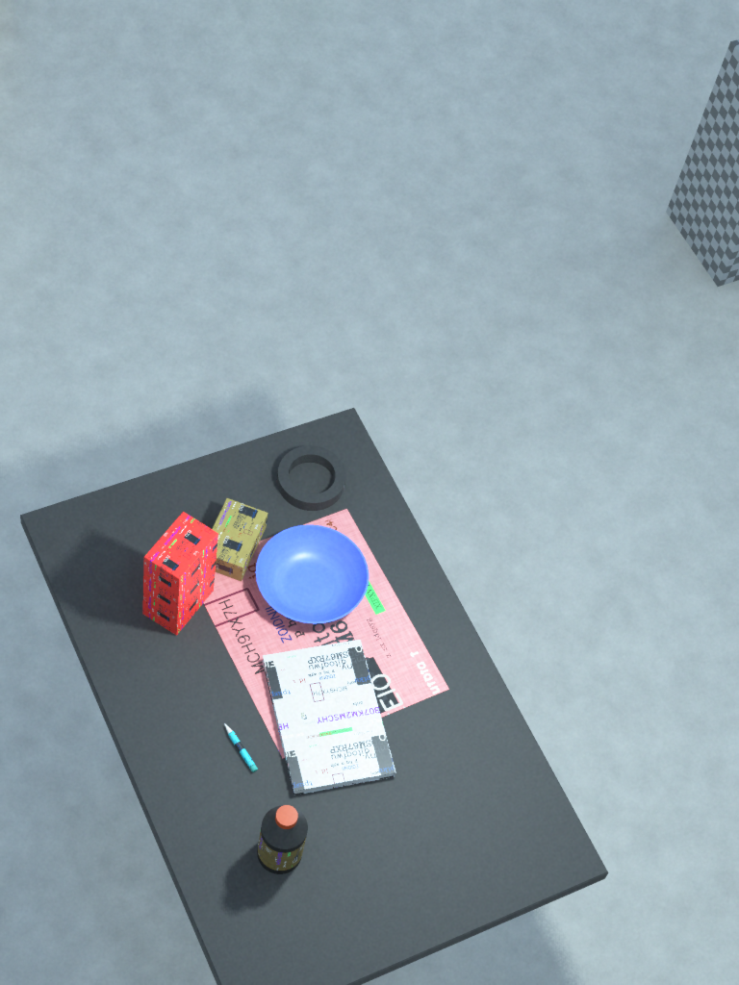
For this image, determine the depth of the bowl @ (312,573). -> approx. 9.3 feet
Work out how far the bottle @ (282,839) is from the bowl @ (312,573). -> approx. 1.6 feet
Guess how far the pen @ (242,749) is from the lens. -> approx. 8.7 feet
